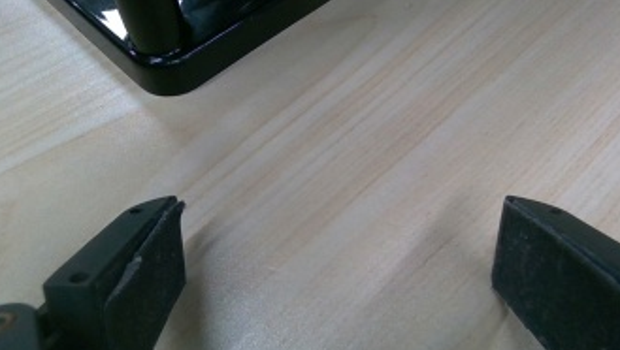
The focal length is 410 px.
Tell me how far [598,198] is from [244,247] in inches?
3.95

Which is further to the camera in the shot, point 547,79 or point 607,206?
point 547,79

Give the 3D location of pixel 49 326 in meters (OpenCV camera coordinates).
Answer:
(-0.039, 0.023, 0.059)

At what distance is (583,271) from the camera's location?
0.216 feet

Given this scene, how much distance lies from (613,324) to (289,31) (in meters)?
0.126

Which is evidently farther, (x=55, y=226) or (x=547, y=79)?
(x=547, y=79)

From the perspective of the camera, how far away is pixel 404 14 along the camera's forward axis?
0.508 ft

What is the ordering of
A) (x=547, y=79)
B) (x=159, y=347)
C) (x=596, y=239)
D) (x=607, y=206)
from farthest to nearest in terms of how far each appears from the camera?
1. (x=547, y=79)
2. (x=607, y=206)
3. (x=159, y=347)
4. (x=596, y=239)

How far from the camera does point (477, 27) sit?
15.2cm

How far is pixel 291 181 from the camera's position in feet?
0.383

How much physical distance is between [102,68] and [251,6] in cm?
5.4

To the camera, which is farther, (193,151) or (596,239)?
(193,151)

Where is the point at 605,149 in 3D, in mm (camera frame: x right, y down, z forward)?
(90, -8, 126)

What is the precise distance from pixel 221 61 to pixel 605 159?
0.122 metres

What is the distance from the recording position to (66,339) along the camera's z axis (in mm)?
59

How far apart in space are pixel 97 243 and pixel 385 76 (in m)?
0.103

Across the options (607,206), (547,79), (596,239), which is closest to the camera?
(596,239)

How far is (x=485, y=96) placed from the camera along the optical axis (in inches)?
5.33

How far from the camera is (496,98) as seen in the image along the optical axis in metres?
0.135

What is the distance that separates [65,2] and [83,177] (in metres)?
0.067

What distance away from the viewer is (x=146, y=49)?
122 mm

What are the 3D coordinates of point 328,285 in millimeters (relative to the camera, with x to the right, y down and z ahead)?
(5, 28, 102)

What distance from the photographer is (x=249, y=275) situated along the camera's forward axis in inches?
4.03
